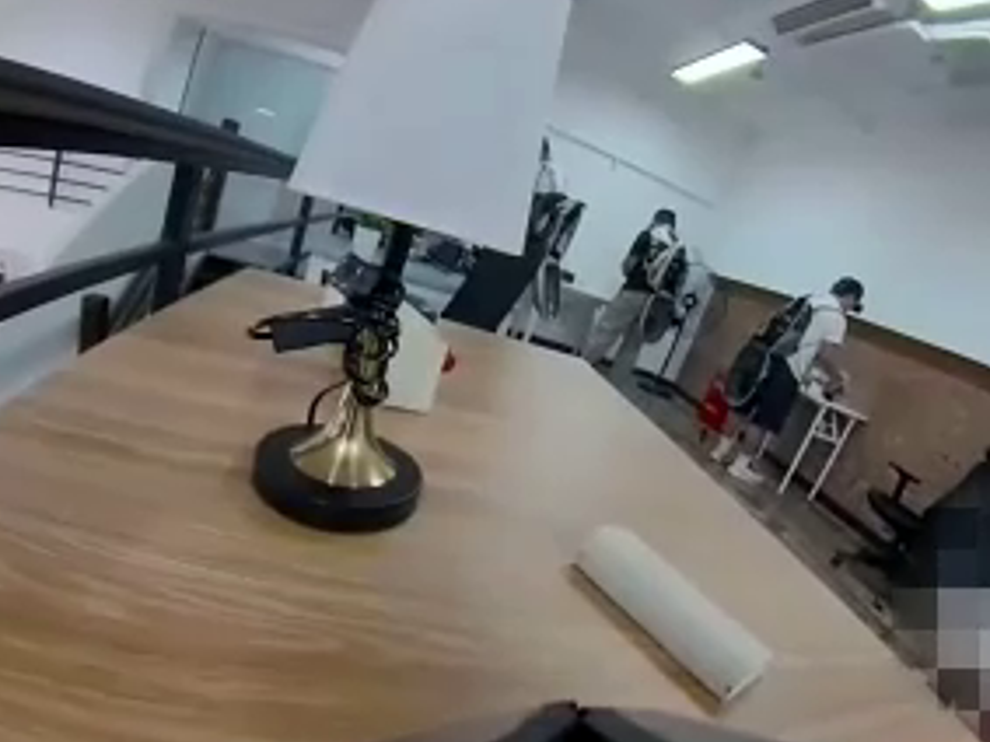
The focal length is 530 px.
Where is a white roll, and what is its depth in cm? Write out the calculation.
Pixel: (669, 610)
Opposite edges: (583, 539), (750, 683)
Apparent span = sqrt((750 - 583)^2 + (683 - 539)^2) = 221 px
Actual span: about 16.6 cm
Distance = focal length * actual span / apparent span = 530 * 16.6 / 221 = 39.8 cm
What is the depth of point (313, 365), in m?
0.626
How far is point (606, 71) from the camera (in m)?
4.595
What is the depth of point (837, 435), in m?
3.687
